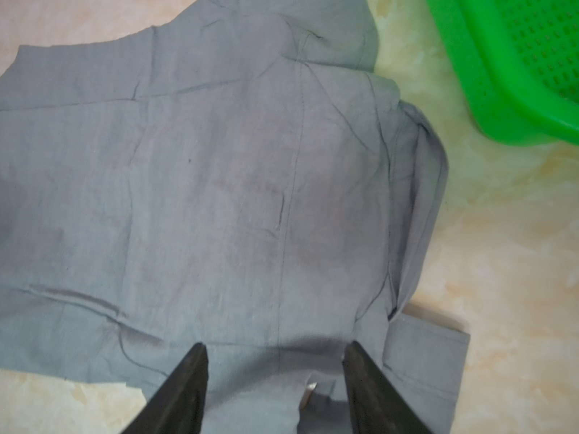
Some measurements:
[request] For my depth test, please say which of the spot at (286,62) and the spot at (556,156) is the farther object. Answer in a sentence.
[reply] Of the spot at (286,62) and the spot at (556,156), the camera is farther from the spot at (286,62).
[request] Compute the depth of the spot at (150,225) in camera coordinates. [cm] Answer in a sentence.
[reply] In camera coordinates, the spot at (150,225) has a depth of 27.7 cm.
[request] Distance between the spot at (163,290) and the spot at (455,246) please
[cm] Answer in a sentence.
[reply] Measured point to point, the spot at (163,290) and the spot at (455,246) are 28.9 cm apart.
[request] What is the range offset of the spot at (163,290) behind the spot at (489,353) in cm? Answer in a sentence.
[reply] Relative to the camera, the spot at (163,290) is deeper than the spot at (489,353) by 5.3 cm.
[request] Is the spot at (15,382) at a shallower depth than the spot at (455,246)?
[reply] No
[request] distance between the spot at (15,382) and the spot at (150,225) in cm? Answer in a sentence.
[reply] The distance of the spot at (15,382) from the spot at (150,225) is about 28.1 cm.
